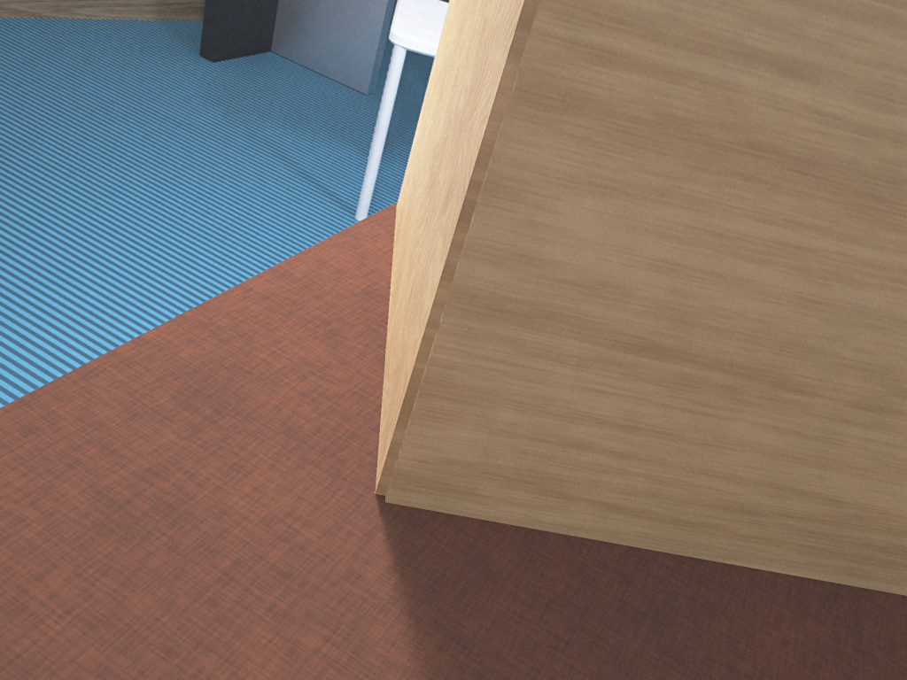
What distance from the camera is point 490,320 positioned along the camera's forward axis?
11.27 inches

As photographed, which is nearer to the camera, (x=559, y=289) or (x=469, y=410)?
(x=559, y=289)

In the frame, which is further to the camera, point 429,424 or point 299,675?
point 429,424

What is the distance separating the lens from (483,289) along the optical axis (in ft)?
0.918

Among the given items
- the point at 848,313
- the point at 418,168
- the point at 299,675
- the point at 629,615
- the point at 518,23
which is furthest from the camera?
the point at 418,168

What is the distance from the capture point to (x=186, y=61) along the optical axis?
2.690 metres

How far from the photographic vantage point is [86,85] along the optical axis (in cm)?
234.7

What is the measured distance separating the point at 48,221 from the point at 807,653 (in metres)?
1.756

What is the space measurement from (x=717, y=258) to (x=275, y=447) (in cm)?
17.9

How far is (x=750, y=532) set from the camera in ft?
1.131

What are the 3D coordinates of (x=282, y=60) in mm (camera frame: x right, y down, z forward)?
(-577, -941, 2933)

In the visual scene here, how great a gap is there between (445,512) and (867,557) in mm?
174

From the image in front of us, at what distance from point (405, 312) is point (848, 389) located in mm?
172

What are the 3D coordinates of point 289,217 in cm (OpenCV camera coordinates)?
(-38.6, -28.8, 204.4)

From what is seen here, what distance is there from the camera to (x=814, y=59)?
241 millimetres

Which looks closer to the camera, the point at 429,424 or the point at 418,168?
the point at 429,424

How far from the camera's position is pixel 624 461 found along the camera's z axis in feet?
1.057

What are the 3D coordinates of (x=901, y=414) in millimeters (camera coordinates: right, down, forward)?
(161, 27, 313)

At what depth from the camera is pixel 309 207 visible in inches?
83.16

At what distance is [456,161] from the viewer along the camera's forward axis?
0.992 feet

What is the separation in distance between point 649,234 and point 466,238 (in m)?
0.057

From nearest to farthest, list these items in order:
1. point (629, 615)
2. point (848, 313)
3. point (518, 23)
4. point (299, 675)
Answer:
point (518, 23) → point (299, 675) → point (848, 313) → point (629, 615)
